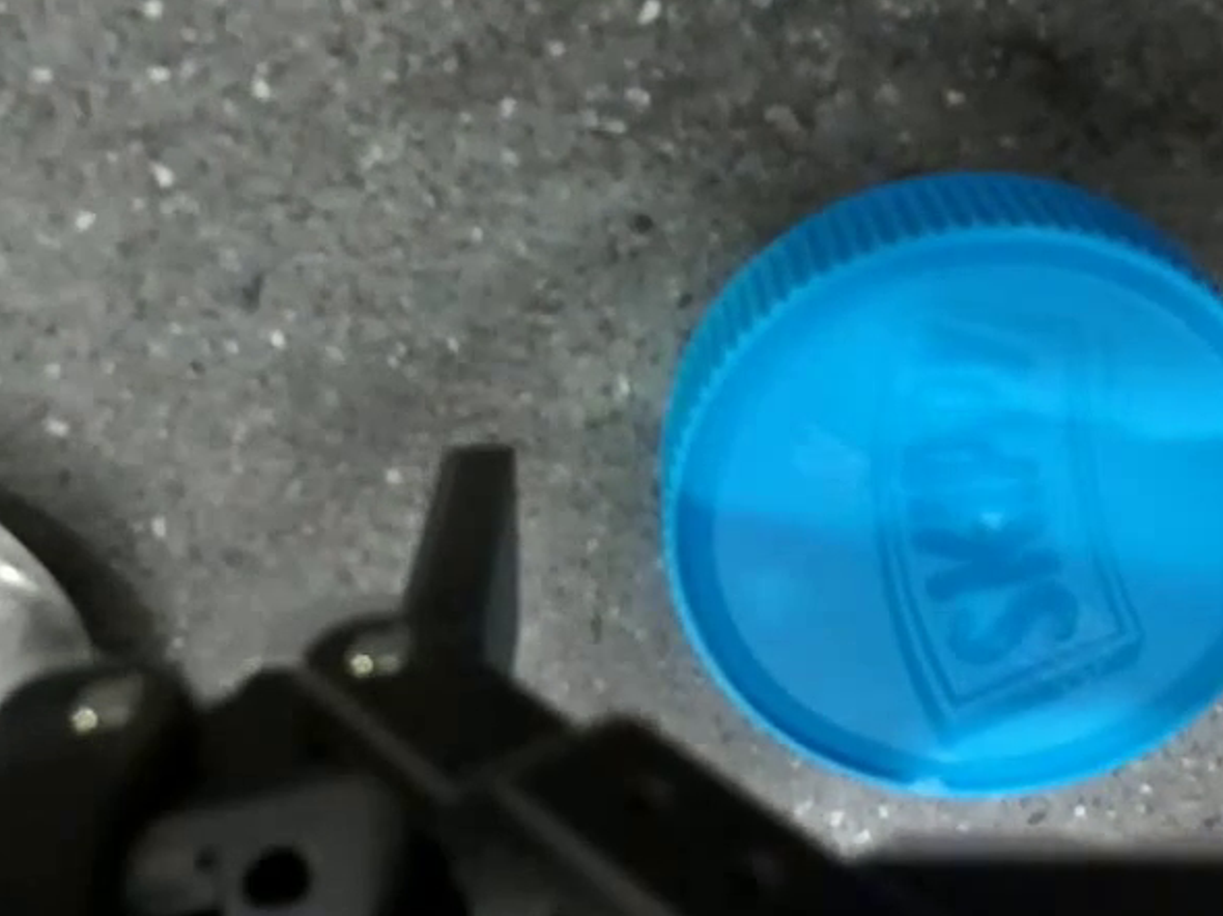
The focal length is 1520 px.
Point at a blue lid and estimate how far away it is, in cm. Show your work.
Pixel: (987, 498)
Endpoints: (761, 255), (1183, 724)
Apparent span = sqrt((1183 - 761)^2 + (724 - 255)^2) = 631 px
Physical span: about 7.3 cm
Distance from the camera = focal length * physical span / apparent span = 1520 * 7.3 / 631 = 17.6 cm
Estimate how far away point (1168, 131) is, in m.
0.171
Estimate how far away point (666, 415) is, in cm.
18.0
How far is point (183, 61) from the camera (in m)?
0.169
